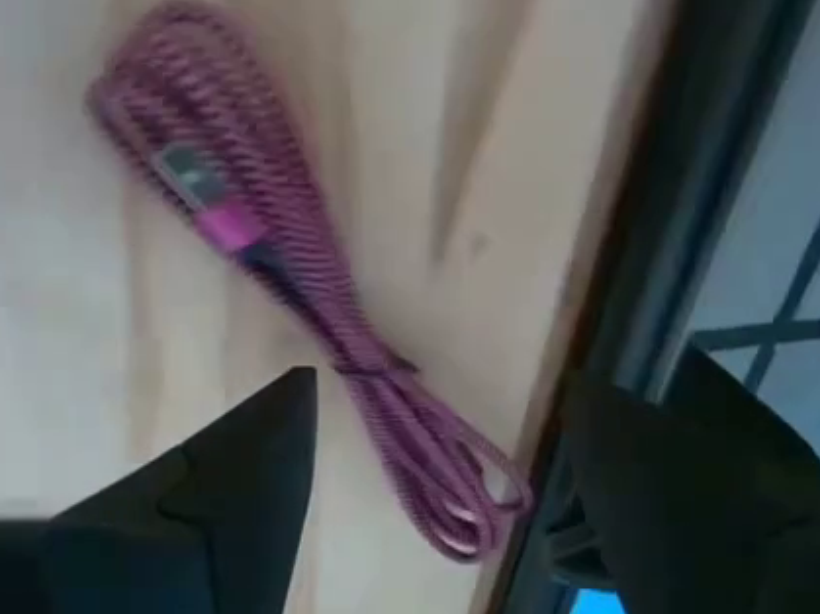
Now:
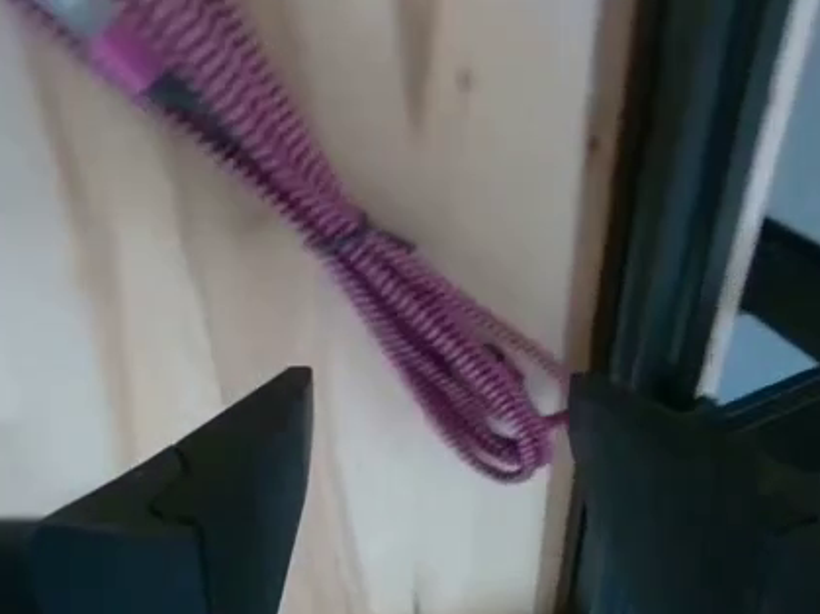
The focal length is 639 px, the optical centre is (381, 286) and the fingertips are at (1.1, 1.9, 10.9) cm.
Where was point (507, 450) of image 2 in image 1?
[466, 533]
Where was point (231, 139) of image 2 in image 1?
[292, 282]
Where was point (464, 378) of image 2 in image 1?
[438, 469]
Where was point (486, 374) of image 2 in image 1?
[455, 468]
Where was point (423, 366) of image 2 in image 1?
[406, 461]
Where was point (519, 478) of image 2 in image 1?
[474, 559]
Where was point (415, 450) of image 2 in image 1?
[386, 535]
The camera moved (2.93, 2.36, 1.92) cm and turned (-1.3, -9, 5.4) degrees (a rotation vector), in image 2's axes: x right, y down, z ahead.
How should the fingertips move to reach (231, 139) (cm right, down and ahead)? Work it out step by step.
Same point in image 1: (292, 282)
Lens distortion: small
Corrected for the turn = (292, 282) rotated by (1.3, 9, -5.4) degrees = (392, 271)
Parallax in x = 392 − 231 = 161 px
Pixels from centre = 392 − 381 = 11 px
Depth = (focal length × move right − pixels from centre × move ahead) / parallax = (639 × 2.93 − 11 × 1.92) / 161 = (1872.27 − 21.12) / 161 = 1851.15 / 161 = 11.5 cm
Right of the camera = (x − centre x) × depth / focal length = (231 − 381) × 11.5 / 639 = -2.7 cm
Down from the camera = (y − centre y) × depth / focal length = (139 − 286) × 11.5 / 639 = -2.6 cm
From the fingertips = (right, down, depth) − fingertips = (-2.7, -2.6, 11.5) − (1.1, 1.9, 10.9) = (-3.8, -4.5, 0.6) cm
Is that point where the fingertips would close? no
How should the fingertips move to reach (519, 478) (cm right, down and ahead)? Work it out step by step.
Same point in image 1: (474, 559)
Lens distortion: small
Corrected for the turn = (474, 559) rotated by (1.3, 9, -5.4) degrees = (604, 537)
Parallax in x = 604 − 519 = 85 px
Pixels from centre = 604 − 381 = 223 px
Depth = (focal length × move right − pixels from centre × move ahead) / parallax = (639 × 2.93 − 223 × 1.92) / 85 = (1872.27 − 428.16) / 85 = 1444.11 / 85 = 17.0 cm
Right of the camera = (x − centre x) × depth / focal length = (519 − 381) × 17.0 / 639 = 3.7 cm
Down from the camera = (y − centre y) × depth / focal length = (478 − 286) × 17.0 / 639 = 5.1 cm
From the fingertips = (right, down, depth) − fingertips = (3.7, 5.1, 17.0) − (1.1, 1.9, 10.9) = (2.6, 3.2, 6.1) cm
Is that point where the fingertips would close? no
